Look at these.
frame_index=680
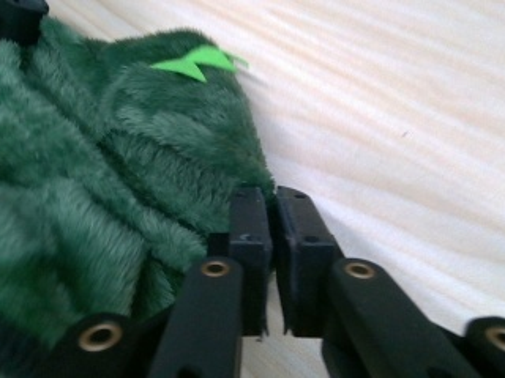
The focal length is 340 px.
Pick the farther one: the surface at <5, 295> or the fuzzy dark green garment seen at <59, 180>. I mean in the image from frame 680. It's the fuzzy dark green garment seen at <59, 180>.
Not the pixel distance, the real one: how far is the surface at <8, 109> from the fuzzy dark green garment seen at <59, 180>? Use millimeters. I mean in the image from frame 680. 49 mm or so.
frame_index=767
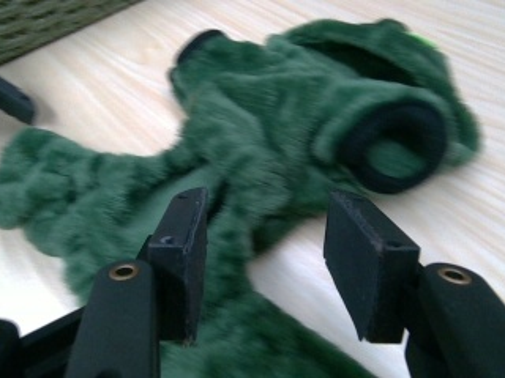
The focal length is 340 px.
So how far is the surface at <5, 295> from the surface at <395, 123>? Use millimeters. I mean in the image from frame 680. They're about 159 mm apart.
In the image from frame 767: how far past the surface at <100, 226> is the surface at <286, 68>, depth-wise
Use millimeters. The gap is 46 mm.
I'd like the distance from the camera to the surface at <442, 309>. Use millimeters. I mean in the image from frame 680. Maybe 124 mm.
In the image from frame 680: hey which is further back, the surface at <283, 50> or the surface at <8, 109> Farther: the surface at <283, 50>
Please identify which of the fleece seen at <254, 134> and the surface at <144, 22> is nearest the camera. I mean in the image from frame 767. Pretty sure it's the fleece seen at <254, 134>.
